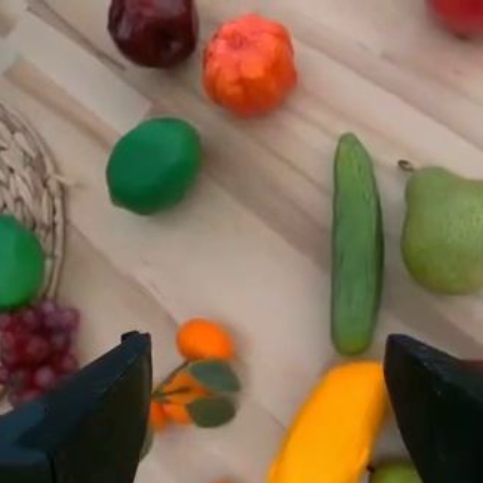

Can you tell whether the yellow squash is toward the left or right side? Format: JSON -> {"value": "right"}
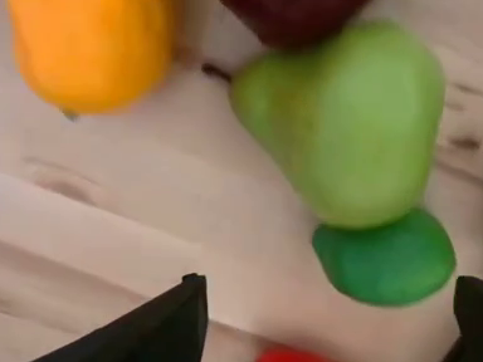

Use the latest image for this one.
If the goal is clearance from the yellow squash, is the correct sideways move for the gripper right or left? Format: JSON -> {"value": "right"}
